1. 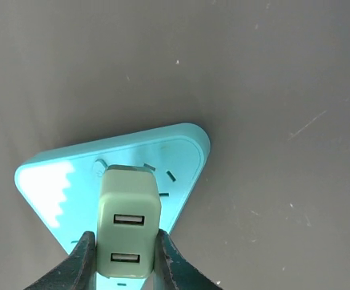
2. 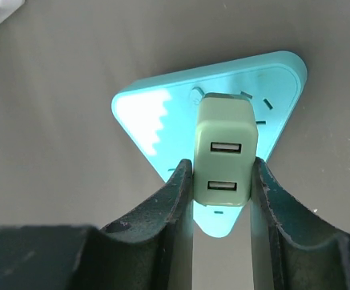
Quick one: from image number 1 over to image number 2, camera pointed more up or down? down
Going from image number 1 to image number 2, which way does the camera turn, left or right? left
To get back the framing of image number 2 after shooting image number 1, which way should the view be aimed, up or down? down
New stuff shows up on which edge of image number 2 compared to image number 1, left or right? left
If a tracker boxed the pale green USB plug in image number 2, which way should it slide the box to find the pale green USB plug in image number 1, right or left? left
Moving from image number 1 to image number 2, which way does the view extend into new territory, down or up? down
